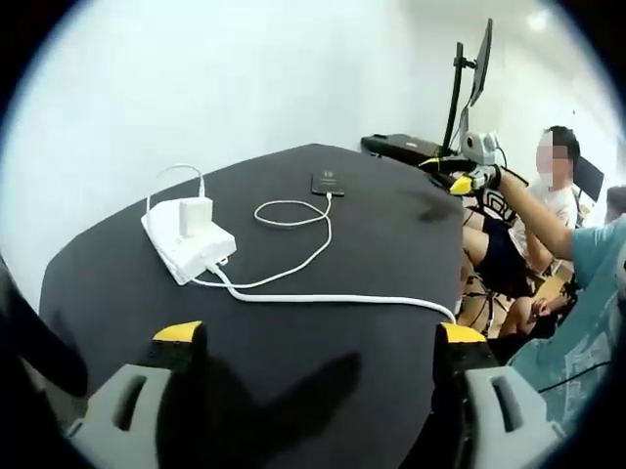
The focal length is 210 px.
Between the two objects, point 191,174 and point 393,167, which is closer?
point 191,174

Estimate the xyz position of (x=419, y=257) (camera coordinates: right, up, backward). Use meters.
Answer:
(0.165, -0.034, -0.305)

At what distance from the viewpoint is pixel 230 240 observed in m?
0.272

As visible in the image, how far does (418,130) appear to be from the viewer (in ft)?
6.154

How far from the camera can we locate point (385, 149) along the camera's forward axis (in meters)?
1.288

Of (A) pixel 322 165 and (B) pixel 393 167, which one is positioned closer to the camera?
(A) pixel 322 165

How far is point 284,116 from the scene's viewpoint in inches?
27.72

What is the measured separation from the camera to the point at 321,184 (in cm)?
50.6

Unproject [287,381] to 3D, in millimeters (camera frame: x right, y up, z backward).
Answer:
(-26, -129, -150)

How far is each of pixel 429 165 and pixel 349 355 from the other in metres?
0.433

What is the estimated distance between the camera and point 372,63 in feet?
3.123

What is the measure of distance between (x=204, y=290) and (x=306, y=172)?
448 mm

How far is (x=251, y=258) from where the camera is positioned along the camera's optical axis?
0.279 meters

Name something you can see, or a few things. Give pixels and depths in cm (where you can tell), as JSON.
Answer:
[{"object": "thin white charging cable", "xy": [293, 214]}, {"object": "worktop", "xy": [391, 254], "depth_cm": 30.8}, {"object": "white power strip", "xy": [186, 244], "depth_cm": 23.8}, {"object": "white charger", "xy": [196, 214], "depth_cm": 23.9}]

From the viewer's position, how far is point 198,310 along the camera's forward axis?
0.199 meters

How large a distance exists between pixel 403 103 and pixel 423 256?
1.955 meters

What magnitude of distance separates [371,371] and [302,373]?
6.4 centimetres
